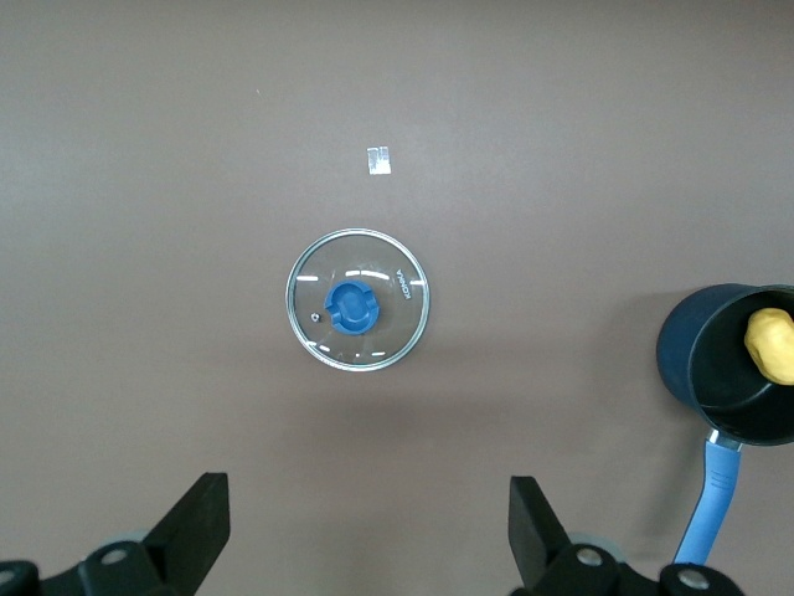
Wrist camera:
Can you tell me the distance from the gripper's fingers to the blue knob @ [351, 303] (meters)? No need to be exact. 0.37 m
